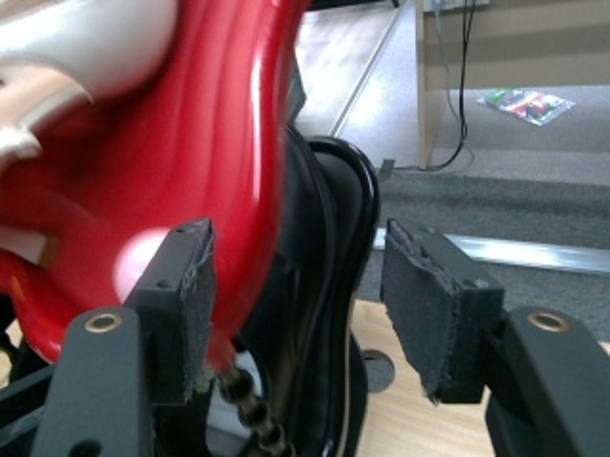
[INFO] depth reading for the spot at column 427, row 92: 158 centimetres
[INFO] depth reading for the spot at column 378, row 414: 42 centimetres
[INFO] depth reading for the spot at column 519, row 50: 136 centimetres
